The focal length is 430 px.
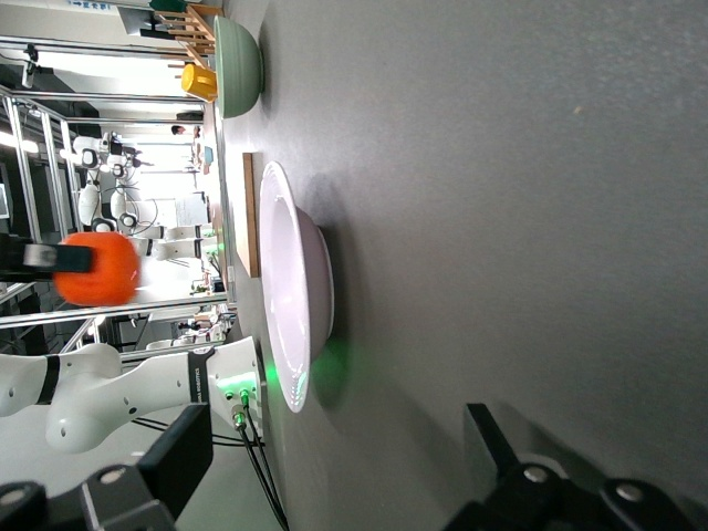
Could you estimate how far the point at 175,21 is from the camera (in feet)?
3.645

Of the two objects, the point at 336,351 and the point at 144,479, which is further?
the point at 336,351

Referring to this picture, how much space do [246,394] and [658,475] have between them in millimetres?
869

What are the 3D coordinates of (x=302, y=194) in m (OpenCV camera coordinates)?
(-0.053, -0.071, 0.414)

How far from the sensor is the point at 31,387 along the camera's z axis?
72.7cm

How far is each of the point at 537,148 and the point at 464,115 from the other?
0.135 feet

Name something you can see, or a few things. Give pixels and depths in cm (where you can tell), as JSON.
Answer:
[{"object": "plate", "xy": [289, 283], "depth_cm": 43.8}, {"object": "held orange", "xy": [97, 268]}]

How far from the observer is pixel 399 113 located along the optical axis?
0.689ft

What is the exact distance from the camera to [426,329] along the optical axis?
204 mm

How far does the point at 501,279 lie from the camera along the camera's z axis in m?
0.150

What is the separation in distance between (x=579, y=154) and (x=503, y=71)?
0.043 metres

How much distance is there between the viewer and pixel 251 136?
2.419 feet

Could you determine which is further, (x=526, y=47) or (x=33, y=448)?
(x=33, y=448)

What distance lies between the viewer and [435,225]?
0.189 meters

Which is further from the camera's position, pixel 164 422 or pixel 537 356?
pixel 164 422

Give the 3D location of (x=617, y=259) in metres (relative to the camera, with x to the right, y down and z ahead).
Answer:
(0.066, -0.002, 0.108)

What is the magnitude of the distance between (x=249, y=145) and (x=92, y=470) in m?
0.728

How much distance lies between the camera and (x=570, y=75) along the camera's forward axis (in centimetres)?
11.6
